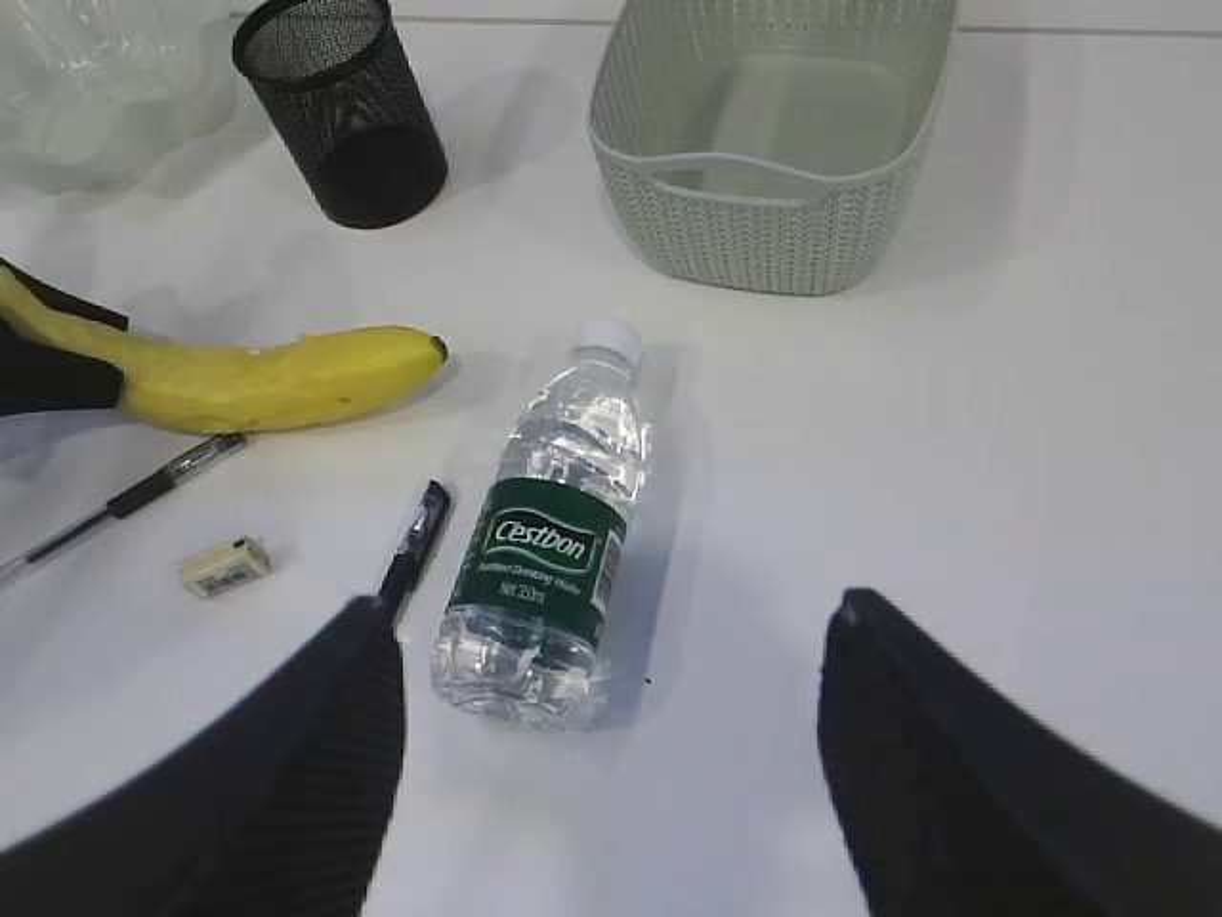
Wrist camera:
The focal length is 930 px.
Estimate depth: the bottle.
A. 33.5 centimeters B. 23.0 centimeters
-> A
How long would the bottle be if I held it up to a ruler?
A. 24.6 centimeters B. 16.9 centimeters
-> B
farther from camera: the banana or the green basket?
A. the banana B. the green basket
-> B
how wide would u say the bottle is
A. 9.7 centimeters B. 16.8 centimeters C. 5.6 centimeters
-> C
